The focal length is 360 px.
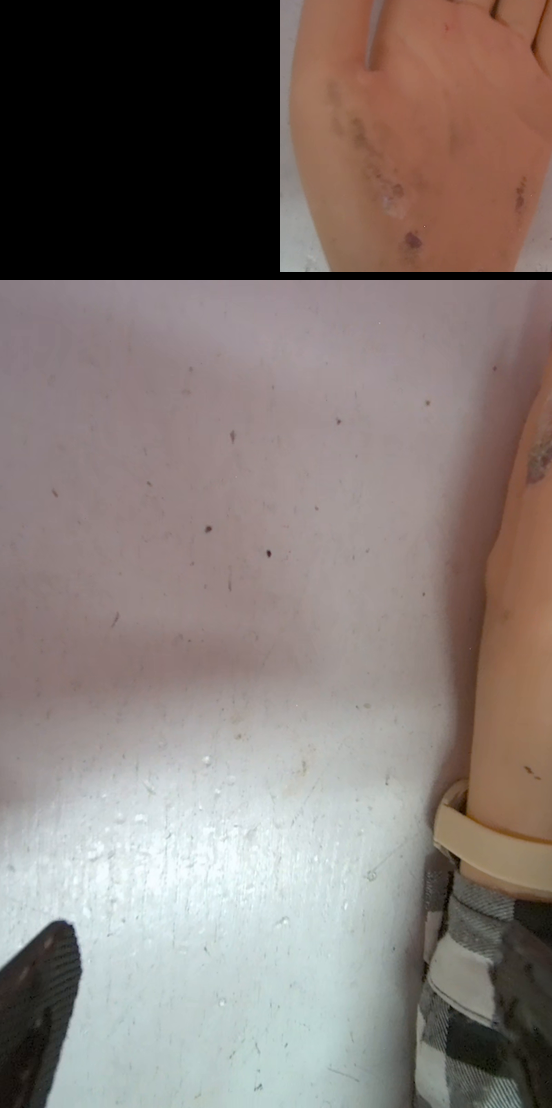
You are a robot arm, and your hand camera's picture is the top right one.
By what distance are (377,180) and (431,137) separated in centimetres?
2.0

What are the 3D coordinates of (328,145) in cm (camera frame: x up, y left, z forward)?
(-0.3, 2.3, 10.1)

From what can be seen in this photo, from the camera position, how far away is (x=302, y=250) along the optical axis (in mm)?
141

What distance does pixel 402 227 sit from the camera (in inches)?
3.97

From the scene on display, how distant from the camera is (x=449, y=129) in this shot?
10.8cm

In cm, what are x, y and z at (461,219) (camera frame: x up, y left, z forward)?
(-2.4, -1.4, 10.6)

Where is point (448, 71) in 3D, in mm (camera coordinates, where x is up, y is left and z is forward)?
(17, -10, 111)

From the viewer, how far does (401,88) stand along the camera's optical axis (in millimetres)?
107

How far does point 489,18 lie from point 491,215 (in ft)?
0.193

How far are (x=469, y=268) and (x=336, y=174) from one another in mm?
47

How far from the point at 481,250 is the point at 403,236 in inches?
0.99

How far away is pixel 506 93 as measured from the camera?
115 mm

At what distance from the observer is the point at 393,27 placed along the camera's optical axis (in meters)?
0.115

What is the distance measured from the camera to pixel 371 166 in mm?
100

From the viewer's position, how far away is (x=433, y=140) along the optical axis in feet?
0.349

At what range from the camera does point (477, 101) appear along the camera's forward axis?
0.366 ft
